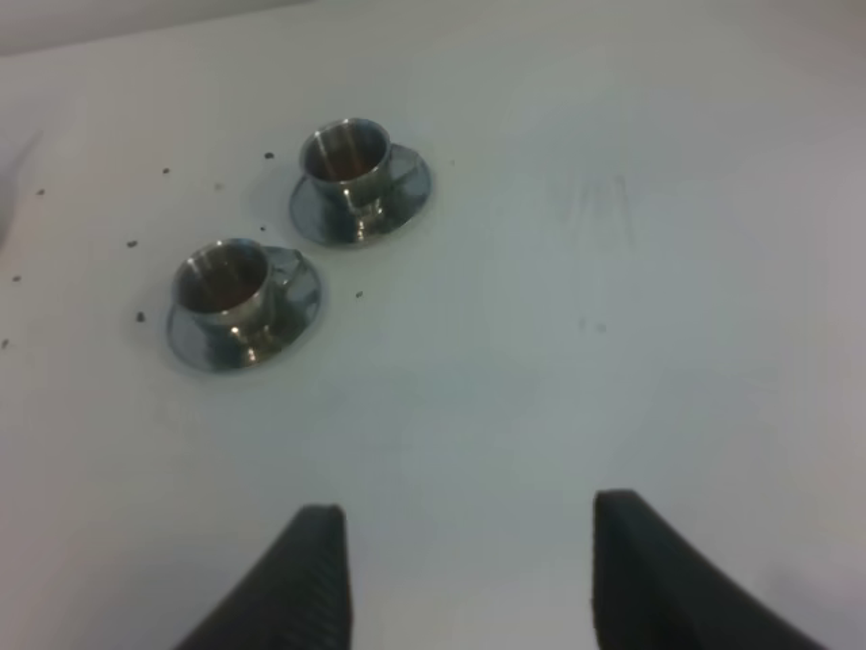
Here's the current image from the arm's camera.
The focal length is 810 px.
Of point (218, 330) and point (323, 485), point (218, 330) is higher.
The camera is 36 cm above the table.
